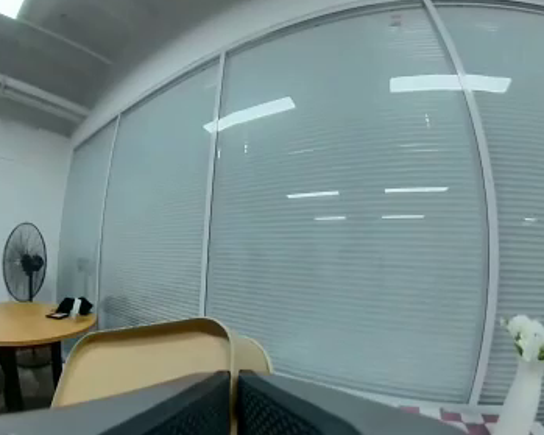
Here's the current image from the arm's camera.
<question>In the actual world, point (123, 318) is how far from point (91, 275)?</question>
<answer>~60.3 centimetres.</answer>
<question>Tell me how far into the scene point (91, 275) sits, measured from the camera.</question>
<answer>~151.5 centimetres.</answer>
<question>Please determine how far apart point (410, 131) and point (362, 292) are.</question>
<answer>~58.6 centimetres.</answer>
<question>how far is it point (105, 264) to point (363, 282)</question>
<answer>~167.7 centimetres.</answer>
<question>Let me know the depth of point (105, 264).</question>
<answer>~144.0 centimetres.</answer>
<question>How far is point (123, 318) from where the picture was taken?</question>
<answer>~123.8 centimetres.</answer>
